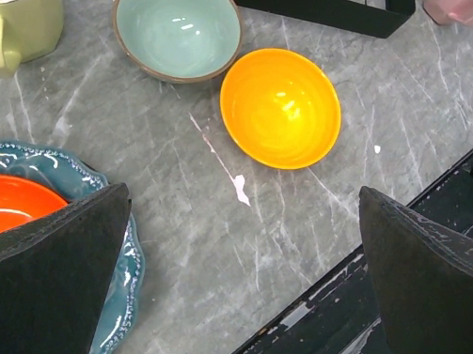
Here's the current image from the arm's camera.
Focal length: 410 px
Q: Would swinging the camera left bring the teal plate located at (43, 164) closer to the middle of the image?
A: Yes.
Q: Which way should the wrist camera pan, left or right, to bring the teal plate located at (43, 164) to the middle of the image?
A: Left.
